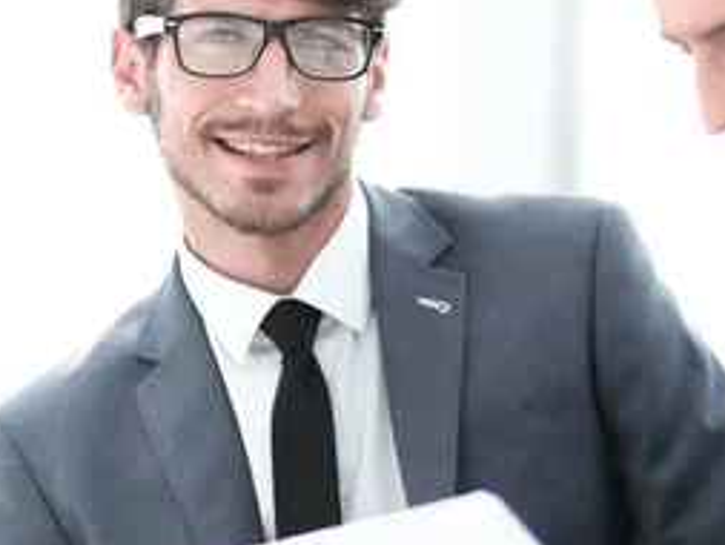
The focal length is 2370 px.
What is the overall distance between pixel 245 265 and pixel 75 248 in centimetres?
199

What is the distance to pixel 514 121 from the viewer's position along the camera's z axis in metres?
3.53

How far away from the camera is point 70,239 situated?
15.2 feet

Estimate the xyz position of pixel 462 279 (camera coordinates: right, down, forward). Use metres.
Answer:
(0.11, 0.01, 2.65)

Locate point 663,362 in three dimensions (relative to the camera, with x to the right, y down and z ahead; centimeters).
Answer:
(33, 10, 256)

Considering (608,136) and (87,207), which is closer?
(608,136)

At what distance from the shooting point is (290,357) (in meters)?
2.59

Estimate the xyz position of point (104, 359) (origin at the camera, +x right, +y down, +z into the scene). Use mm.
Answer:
(-290, 99, 2695)

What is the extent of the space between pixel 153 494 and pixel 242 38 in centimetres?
51

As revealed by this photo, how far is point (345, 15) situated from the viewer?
2633mm

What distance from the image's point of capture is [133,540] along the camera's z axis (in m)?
2.56

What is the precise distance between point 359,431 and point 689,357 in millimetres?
369

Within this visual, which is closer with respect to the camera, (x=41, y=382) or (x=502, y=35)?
(x=41, y=382)

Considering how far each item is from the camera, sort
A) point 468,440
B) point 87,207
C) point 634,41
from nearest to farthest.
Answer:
point 468,440
point 634,41
point 87,207

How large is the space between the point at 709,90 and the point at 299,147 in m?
0.71

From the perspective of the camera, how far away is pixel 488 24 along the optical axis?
3528 millimetres

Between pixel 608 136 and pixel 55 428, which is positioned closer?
pixel 55 428

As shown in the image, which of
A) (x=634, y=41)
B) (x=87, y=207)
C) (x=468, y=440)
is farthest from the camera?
(x=87, y=207)

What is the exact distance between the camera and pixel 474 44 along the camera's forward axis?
11.6 ft

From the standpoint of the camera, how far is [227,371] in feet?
8.66

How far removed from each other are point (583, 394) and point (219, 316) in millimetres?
415

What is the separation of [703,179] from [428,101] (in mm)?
509

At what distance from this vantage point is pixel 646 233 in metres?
3.44
